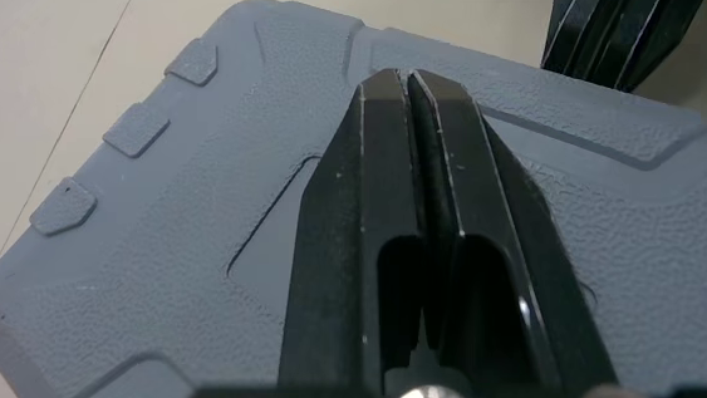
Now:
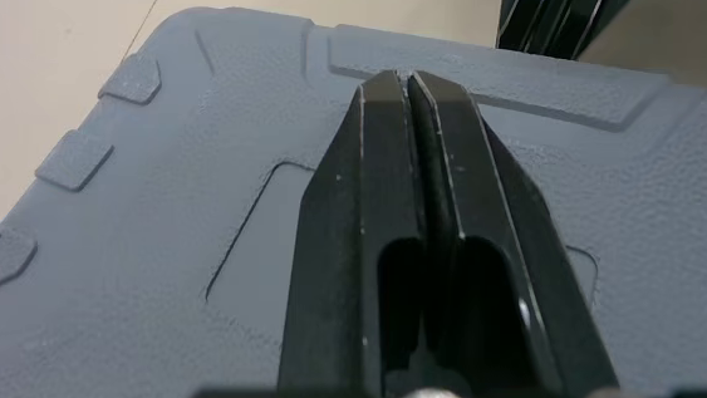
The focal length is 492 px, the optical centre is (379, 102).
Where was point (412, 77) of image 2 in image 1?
on the gripper
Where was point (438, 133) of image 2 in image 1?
on the gripper
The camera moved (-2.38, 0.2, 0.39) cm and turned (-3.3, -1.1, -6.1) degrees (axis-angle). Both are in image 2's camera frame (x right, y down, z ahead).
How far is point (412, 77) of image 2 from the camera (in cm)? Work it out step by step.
Match in image 1: it moves with the camera, so can't triangulate
Depth by eye ≈ 8.7 cm
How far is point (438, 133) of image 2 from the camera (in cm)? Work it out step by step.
Match in image 1: it moves with the camera, so can't triangulate
Depth by eye ≈ 6.9 cm
